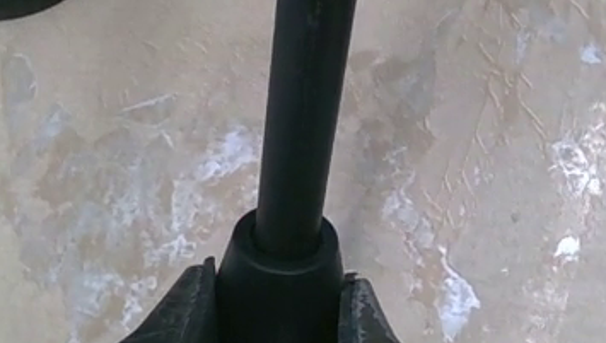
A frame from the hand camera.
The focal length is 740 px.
Question: Tell me the distance between the camera and the spot at pixel (291, 294).
Answer: 5.0 inches from the camera.

Question: Depth reading at the spot at pixel (89, 145)?
Answer: 11.2 inches, roughly.

Question: Please identify which of the spot at pixel (321, 9) and the spot at pixel (530, 215) is nearest the camera.
Answer: The spot at pixel (321, 9) is closer.

Question: Please determine whether the spot at pixel (308, 145) is closer to the camera than the spot at pixel (251, 113). Answer yes or no.
Answer: Yes

Question: What is the true 3D distance from the spot at pixel (120, 287) to the spot at pixel (291, 294)?
Answer: Looks like 6.5 inches.

Question: depth of the spot at pixel (120, 287)
Answer: 10.9 inches or so.

Question: In the actual world, the spot at pixel (308, 145) is how far from the spot at pixel (89, 145)?
Answer: Around 7.4 inches, point to point.

